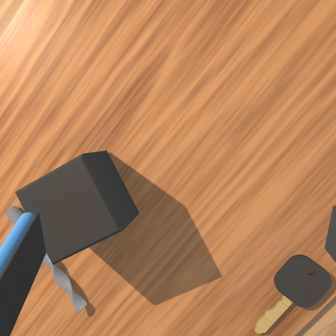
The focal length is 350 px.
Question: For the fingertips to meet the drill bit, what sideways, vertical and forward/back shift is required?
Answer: Left 6.7 cm / down 7.5 cm / forward 7.0 cm.

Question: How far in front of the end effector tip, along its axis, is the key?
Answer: 4.9 cm.

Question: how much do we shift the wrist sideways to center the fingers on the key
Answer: Right 6.8 cm.

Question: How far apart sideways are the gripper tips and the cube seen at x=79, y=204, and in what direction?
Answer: Left 4.4 cm.

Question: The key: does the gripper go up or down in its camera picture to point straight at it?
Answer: Down.

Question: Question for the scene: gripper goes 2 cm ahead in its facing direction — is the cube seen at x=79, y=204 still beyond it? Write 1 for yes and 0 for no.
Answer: 1

